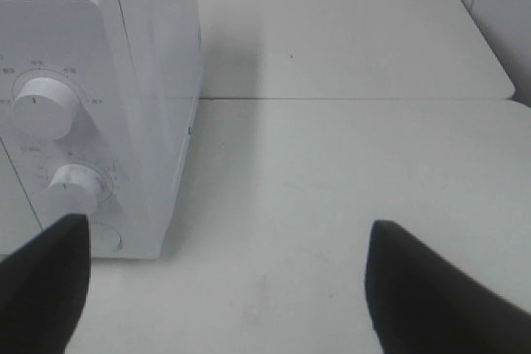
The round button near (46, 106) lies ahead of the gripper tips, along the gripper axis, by 18 centimetres.
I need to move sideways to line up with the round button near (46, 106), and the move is 11 centimetres to the left.
